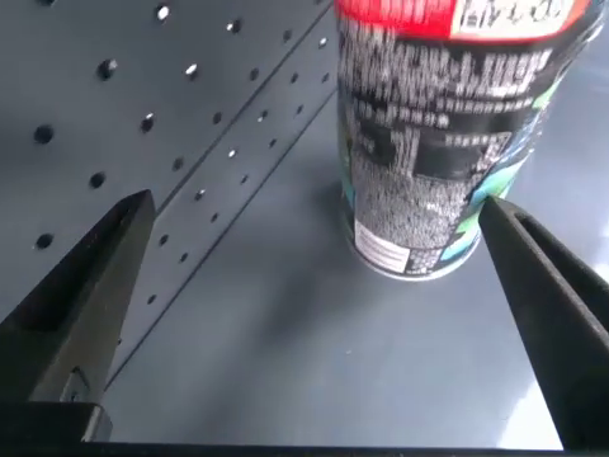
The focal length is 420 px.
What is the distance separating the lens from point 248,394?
0.182m

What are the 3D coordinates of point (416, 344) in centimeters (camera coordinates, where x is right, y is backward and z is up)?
(5.0, -18.4, -5.2)

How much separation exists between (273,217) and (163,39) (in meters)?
0.112

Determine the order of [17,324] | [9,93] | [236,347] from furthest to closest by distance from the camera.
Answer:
[236,347]
[9,93]
[17,324]

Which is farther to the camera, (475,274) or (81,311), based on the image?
(475,274)

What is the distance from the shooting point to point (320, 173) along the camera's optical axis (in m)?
0.231

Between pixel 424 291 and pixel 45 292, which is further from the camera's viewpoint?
pixel 424 291

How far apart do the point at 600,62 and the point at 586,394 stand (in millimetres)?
238

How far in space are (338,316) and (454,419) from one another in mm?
63

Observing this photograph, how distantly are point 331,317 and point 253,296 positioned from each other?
0.040 metres

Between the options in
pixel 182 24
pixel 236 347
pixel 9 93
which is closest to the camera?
pixel 9 93

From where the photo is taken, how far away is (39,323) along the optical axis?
7.7cm

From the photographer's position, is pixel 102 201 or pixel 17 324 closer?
pixel 17 324

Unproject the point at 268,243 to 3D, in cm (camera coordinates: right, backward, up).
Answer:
(-1.9, -21.4, -0.8)

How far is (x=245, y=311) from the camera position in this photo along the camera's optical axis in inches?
7.83

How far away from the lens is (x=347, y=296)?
197 mm

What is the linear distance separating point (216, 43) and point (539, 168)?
0.567 feet

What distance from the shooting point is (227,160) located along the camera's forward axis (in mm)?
188

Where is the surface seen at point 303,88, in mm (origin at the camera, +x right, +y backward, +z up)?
(0, -217, 73)

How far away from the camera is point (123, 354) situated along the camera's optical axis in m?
0.189

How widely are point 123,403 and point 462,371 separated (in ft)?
0.498

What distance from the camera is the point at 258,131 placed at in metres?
0.198

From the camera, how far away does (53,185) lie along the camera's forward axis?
0.385ft
